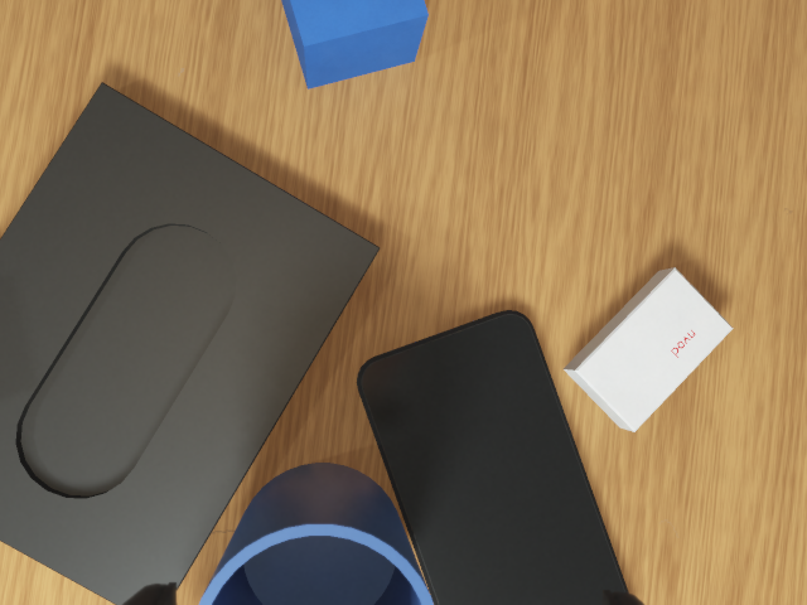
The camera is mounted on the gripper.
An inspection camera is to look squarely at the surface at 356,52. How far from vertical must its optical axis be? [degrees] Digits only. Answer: 90
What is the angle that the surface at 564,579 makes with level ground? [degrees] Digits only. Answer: 0
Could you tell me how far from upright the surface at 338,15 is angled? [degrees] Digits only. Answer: 90
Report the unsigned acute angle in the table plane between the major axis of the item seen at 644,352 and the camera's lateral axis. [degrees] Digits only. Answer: 45
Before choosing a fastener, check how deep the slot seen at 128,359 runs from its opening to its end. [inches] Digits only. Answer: 0.2
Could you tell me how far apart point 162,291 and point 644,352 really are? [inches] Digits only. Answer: 7.3
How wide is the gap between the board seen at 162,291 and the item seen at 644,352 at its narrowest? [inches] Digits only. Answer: 3.5
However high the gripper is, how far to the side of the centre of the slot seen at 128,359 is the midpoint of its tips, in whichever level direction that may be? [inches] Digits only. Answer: 3.5
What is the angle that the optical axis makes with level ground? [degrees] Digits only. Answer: 84
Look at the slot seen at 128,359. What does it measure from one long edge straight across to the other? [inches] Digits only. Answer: 1.8
